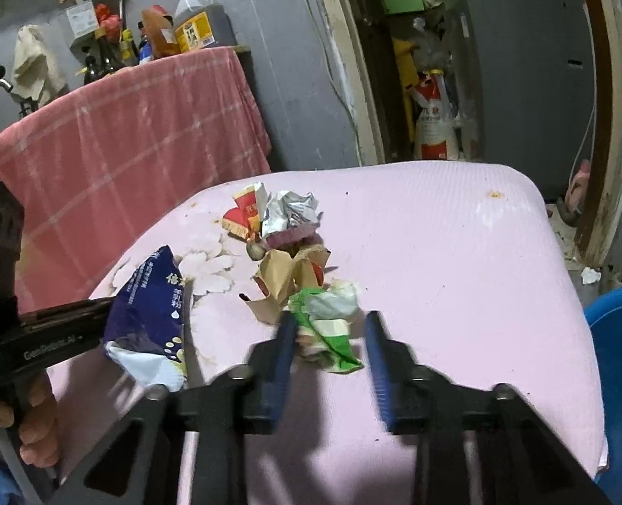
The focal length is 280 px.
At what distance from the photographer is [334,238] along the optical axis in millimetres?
214

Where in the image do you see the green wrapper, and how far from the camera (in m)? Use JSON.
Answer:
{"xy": [329, 326], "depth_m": 0.119}

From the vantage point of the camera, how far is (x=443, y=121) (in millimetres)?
1262

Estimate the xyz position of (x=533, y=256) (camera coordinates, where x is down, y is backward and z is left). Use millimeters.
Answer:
(3, -133, -135)

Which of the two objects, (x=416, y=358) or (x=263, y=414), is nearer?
(x=263, y=414)

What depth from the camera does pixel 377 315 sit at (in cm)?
11.6

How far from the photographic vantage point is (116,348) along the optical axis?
0.092 m

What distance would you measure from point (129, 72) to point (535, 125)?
1.140 m

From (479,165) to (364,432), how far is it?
0.266 m

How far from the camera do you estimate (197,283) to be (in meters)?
0.209

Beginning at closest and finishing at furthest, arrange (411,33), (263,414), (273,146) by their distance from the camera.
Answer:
(263,414) → (273,146) → (411,33)

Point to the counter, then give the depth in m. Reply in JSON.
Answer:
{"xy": [444, 262], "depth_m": 0.155}

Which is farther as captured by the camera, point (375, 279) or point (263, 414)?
point (375, 279)

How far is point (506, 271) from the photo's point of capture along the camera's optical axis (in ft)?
0.435

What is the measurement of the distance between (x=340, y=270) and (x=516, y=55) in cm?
98.0

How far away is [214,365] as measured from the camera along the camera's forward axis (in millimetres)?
135

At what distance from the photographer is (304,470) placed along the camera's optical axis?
0.285 ft

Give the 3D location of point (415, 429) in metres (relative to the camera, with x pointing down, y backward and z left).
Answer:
(0.050, -0.064, -0.029)
